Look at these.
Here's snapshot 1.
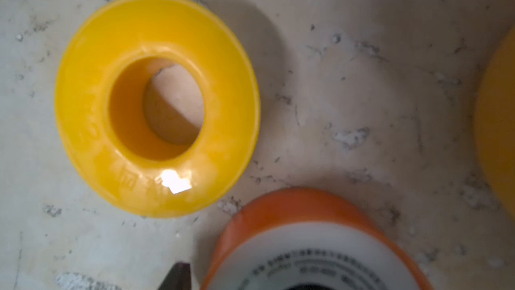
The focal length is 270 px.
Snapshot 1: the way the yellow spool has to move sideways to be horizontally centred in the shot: right.
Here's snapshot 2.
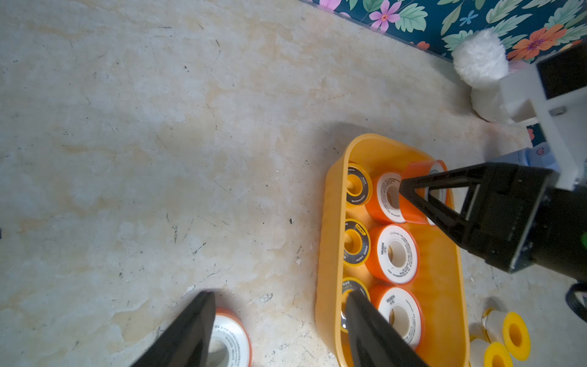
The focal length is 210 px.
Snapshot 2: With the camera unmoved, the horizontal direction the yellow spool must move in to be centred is left.
